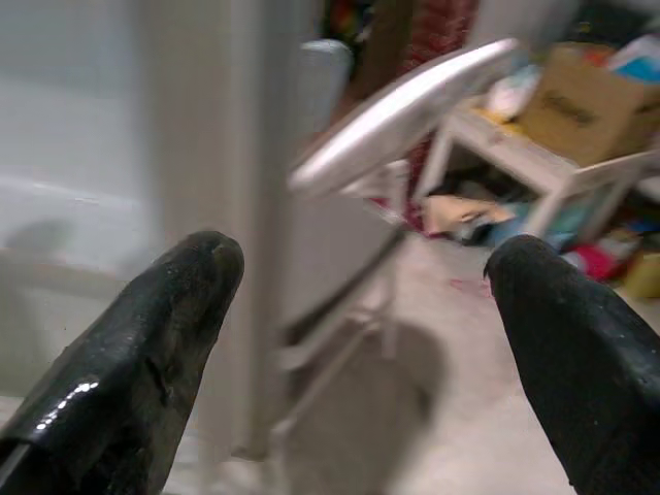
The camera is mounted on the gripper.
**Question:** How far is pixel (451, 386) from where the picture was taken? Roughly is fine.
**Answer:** approximately 93 cm

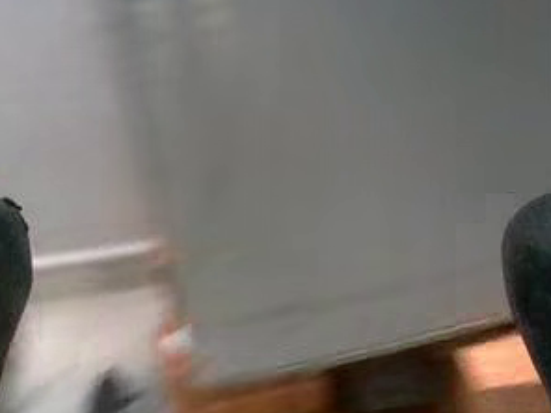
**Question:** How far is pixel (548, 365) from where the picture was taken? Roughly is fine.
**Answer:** approximately 9 cm

